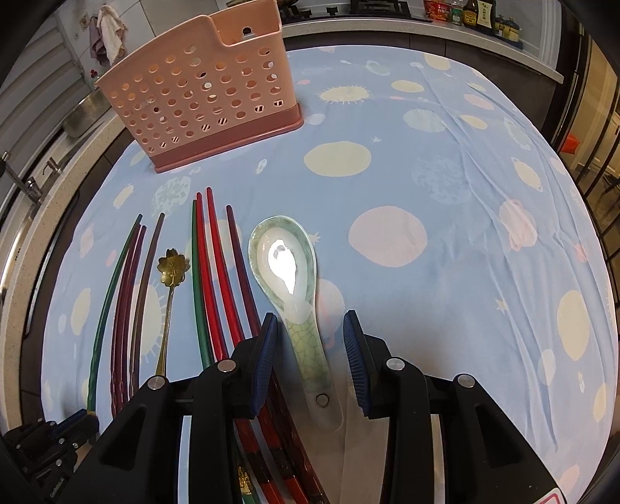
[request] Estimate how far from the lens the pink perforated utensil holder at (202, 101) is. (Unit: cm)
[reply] 16.6 cm
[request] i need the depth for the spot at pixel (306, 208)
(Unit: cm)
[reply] 16.3 cm
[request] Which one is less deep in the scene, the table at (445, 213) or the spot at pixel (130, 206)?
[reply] The table at (445, 213)
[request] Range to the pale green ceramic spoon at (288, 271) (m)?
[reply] 0.136 m
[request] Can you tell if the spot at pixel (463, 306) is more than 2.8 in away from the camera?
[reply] Yes
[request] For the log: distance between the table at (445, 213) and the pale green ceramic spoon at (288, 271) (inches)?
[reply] 4.4 in
